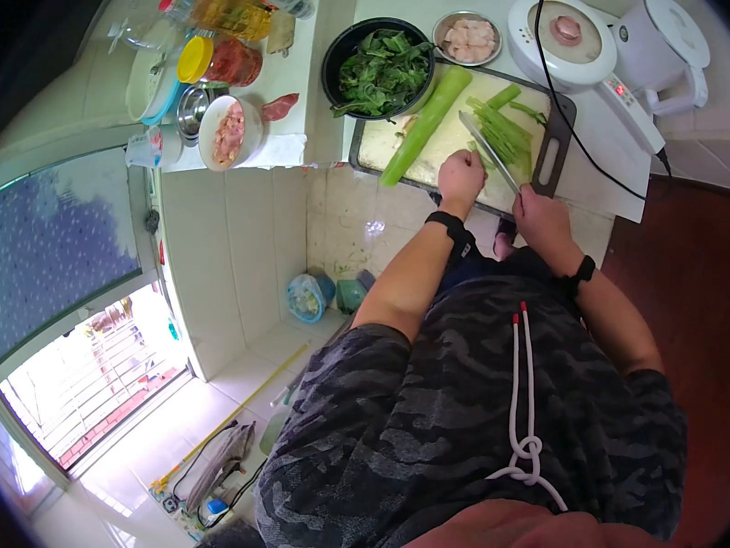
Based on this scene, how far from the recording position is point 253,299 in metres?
1.27

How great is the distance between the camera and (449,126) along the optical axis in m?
0.48

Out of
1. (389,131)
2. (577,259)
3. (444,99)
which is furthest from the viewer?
(389,131)

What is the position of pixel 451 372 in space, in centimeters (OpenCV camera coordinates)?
(8.0, 9.3, 24.3)

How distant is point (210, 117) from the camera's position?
43.8 cm

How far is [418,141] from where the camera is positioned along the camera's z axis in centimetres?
48.0

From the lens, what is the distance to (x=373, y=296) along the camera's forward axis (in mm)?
351

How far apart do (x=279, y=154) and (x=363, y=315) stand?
0.35 meters

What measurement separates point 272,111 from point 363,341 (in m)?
0.44

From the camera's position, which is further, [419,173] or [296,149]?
[419,173]

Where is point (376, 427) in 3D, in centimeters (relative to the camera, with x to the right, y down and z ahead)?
(0.9, 12.6, 20.4)

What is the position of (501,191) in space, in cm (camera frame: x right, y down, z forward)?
(25.8, -15.9, 47.1)

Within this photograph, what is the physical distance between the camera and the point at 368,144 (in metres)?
0.55

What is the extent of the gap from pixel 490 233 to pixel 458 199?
842 mm

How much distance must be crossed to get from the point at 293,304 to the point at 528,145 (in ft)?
4.33

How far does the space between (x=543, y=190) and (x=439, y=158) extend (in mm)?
217

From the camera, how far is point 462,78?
0.39 meters

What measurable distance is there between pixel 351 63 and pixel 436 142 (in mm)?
232

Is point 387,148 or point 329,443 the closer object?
point 329,443

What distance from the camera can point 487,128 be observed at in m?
0.43

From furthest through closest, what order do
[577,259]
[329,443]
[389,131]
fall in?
[389,131], [577,259], [329,443]

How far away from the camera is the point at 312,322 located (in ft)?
5.06
